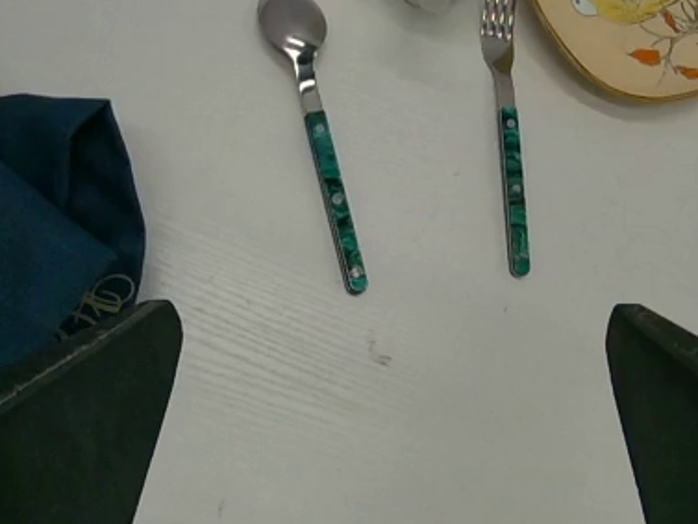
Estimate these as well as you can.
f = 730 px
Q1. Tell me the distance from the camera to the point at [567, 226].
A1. It's roughly 46.9 centimeters from the lens.

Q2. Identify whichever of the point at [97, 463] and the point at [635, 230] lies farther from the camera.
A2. Looks like the point at [635, 230].

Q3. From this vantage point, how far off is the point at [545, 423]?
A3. It's about 43.4 centimeters away.

